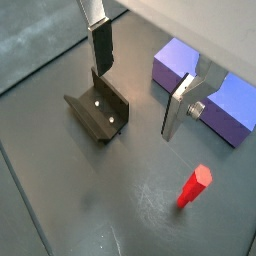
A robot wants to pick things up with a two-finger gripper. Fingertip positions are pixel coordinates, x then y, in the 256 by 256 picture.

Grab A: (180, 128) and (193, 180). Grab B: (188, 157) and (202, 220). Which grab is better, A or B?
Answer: B

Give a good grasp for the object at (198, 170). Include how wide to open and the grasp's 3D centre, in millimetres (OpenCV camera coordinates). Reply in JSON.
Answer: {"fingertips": [[183, 170], [206, 202]], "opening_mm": 43, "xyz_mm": [100, 63, 225]}

